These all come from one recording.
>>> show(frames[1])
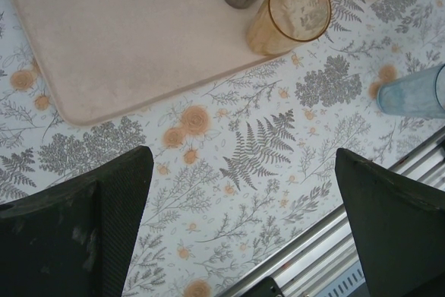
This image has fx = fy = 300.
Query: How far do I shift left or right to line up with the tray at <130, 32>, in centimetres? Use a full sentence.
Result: The lateral move that lines the hand up with the tray at <130, 32> is 16.9 cm to the left.
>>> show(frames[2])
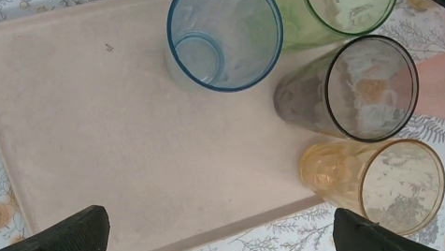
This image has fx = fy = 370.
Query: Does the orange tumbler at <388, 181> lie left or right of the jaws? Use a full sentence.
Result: To center on the orange tumbler at <388, 181>, the arm must translate right.
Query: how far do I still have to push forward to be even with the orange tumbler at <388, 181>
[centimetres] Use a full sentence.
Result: The forward offset of the orange tumbler at <388, 181> from the gripper's fingertips along the tool axis is 11.0 cm.
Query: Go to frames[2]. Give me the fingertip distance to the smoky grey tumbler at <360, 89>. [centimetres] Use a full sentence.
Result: The distance from the fingertips to the smoky grey tumbler at <360, 89> is 21.1 cm.
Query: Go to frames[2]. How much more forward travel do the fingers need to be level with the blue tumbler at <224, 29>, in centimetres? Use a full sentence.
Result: The forward offset of the blue tumbler at <224, 29> from the gripper's fingertips along the tool axis is 24.6 cm.
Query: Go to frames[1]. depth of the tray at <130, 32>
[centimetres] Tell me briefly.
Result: The tray at <130, 32> is at a depth of 44.1 cm.
